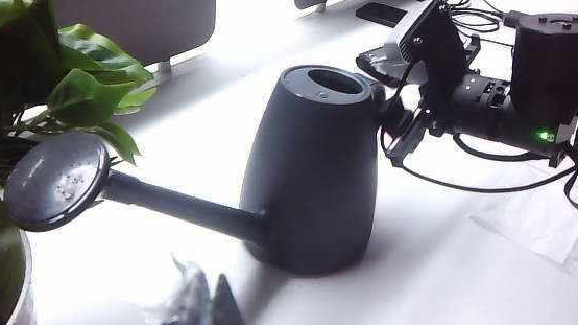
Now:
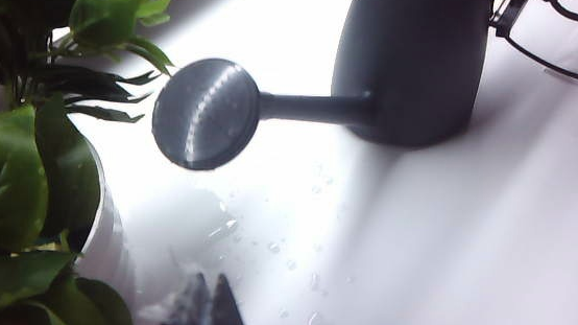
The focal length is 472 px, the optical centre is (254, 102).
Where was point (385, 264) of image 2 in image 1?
out of view
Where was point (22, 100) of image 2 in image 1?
out of view
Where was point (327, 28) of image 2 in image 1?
hidden
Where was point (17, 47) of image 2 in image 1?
out of view
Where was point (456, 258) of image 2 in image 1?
out of view
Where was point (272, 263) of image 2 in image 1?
out of view
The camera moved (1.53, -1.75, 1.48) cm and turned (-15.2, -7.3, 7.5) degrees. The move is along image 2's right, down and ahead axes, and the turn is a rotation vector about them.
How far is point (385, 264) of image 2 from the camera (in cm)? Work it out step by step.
Same point in image 1: out of view, so can't triangulate
Estimated depth ~ 37.2 cm
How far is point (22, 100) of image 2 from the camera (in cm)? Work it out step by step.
Same point in image 1: out of view, so can't triangulate
Estimated depth ~ 29.1 cm
